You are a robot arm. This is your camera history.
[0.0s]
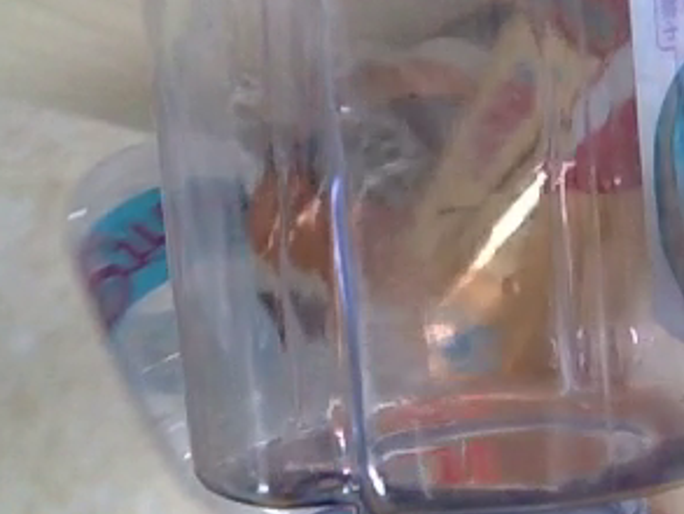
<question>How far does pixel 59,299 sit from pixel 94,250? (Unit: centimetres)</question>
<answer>19.9 centimeters</answer>
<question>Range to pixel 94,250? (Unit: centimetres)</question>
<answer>36.1 centimeters</answer>
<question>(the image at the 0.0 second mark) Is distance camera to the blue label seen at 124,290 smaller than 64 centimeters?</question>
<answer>Yes</answer>
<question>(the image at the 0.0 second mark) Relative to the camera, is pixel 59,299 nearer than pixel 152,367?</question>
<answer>No</answer>
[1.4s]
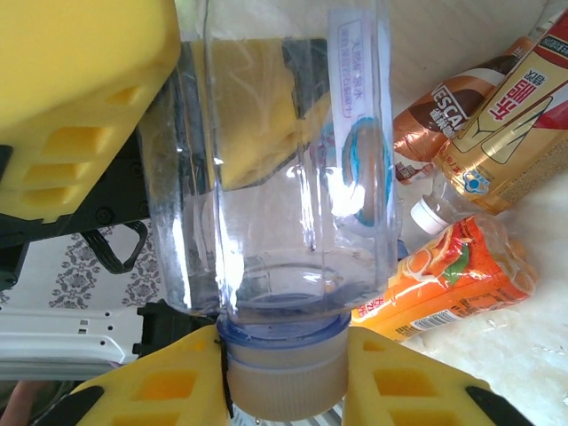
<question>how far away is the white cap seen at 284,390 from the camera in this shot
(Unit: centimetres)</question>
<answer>7.3 centimeters</answer>
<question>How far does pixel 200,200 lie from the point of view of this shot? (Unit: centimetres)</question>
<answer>6.5 centimeters</answer>
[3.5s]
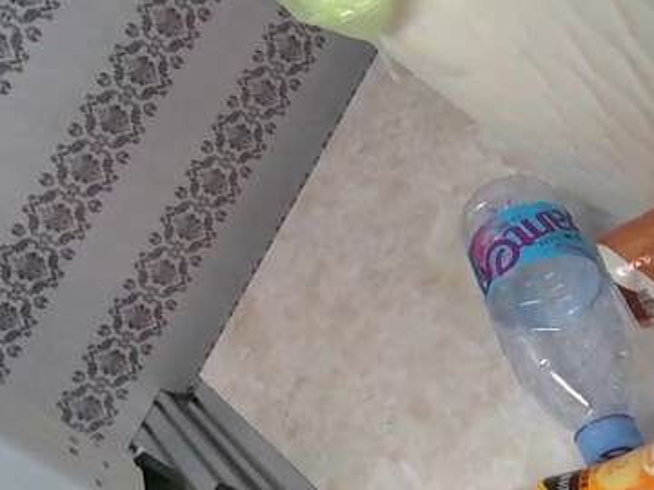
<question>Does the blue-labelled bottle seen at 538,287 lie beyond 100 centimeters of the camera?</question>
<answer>No</answer>
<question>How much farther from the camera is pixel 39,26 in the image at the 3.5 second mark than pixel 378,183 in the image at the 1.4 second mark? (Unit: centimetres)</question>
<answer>64.0 centimeters</answer>
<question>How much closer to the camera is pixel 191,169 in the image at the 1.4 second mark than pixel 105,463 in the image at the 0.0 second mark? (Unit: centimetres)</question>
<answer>40.9 centimeters</answer>
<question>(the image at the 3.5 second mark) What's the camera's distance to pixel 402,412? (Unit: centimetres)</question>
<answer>53.3 centimeters</answer>
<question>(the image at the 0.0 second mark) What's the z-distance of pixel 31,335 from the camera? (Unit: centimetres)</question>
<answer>56.4 centimeters</answer>
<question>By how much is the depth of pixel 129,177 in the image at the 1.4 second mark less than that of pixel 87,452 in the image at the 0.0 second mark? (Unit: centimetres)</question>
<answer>36.0 centimeters</answer>
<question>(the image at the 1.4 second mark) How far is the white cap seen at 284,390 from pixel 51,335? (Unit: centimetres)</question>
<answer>41.7 centimeters</answer>
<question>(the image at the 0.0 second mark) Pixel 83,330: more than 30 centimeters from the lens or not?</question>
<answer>Yes</answer>
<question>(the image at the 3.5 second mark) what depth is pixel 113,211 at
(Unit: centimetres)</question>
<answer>77.9 centimeters</answer>
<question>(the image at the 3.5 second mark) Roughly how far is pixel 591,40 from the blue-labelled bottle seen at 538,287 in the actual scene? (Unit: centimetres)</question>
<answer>14.8 centimeters</answer>
